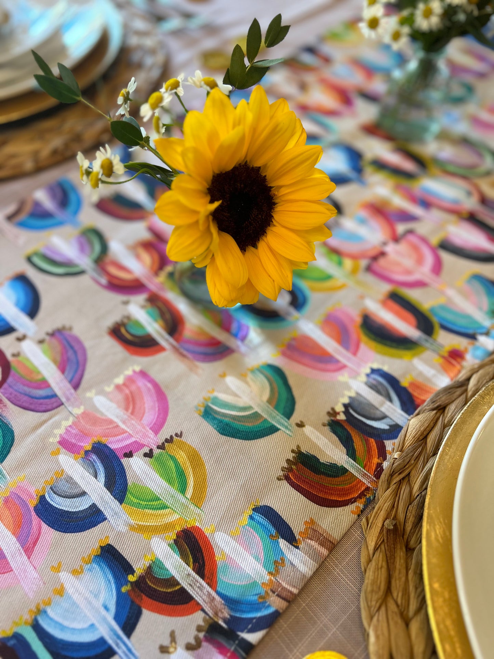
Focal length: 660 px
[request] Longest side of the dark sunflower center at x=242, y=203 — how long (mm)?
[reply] 45 mm.
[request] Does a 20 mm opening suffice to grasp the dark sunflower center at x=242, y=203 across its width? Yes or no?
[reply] No.
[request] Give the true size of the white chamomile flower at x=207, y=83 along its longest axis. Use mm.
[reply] 24 mm.
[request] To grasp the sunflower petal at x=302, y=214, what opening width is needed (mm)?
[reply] 15 mm.
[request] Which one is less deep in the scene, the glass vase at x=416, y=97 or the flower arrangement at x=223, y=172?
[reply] The flower arrangement.
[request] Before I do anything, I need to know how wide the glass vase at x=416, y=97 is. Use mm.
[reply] 54 mm.
